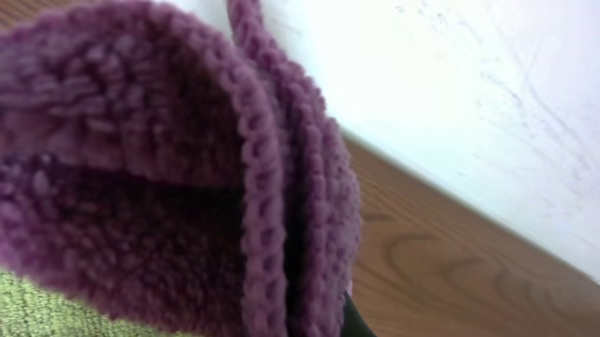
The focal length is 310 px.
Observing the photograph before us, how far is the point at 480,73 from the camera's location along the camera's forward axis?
0.916 feet

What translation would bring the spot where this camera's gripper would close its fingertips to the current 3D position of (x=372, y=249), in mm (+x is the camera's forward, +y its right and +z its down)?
(252, 81, 58)

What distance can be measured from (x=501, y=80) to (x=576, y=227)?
0.401m

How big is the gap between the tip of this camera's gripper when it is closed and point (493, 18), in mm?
253

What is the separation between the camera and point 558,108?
0.972 feet

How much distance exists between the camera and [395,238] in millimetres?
370

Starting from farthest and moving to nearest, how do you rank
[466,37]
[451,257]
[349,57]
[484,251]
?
[484,251]
[451,257]
[349,57]
[466,37]

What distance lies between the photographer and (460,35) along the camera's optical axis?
251 mm

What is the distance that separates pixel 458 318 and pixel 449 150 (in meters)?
0.226

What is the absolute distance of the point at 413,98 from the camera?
1.063 ft

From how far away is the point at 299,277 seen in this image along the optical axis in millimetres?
64

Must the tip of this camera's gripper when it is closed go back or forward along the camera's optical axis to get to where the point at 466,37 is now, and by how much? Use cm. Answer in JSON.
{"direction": "forward", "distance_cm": 15.7}

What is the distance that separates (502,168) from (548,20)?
219 millimetres

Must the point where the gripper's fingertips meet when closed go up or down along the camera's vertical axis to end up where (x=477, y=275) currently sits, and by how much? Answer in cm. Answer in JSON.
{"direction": "down", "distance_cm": 12.4}

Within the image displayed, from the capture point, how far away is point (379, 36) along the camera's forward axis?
268mm

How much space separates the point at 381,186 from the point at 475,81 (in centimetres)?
15.4

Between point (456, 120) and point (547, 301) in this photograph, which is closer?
point (456, 120)

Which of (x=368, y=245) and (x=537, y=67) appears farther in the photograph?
(x=368, y=245)

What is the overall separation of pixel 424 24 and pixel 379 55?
0.047 meters

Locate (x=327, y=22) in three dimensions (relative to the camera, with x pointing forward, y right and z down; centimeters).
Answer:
(26.5, 2.2, -12.8)

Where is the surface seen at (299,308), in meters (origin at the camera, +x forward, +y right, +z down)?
(0.062, -0.001, 0.028)

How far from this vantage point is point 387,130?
0.375 m

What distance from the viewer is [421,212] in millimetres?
407

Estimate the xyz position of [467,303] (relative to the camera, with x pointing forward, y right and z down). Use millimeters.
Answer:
(419, 229, 188)

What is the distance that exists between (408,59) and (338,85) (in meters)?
0.075

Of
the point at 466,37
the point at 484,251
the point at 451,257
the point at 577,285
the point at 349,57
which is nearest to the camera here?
the point at 466,37
